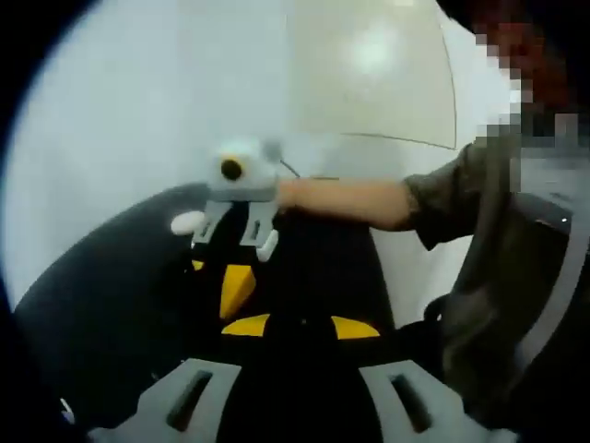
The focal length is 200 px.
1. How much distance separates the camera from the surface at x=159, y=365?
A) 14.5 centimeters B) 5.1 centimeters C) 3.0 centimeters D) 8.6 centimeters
D) 8.6 centimeters
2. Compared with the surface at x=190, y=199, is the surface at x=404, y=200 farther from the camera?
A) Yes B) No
B) No
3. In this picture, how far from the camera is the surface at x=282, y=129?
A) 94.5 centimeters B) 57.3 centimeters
B) 57.3 centimeters
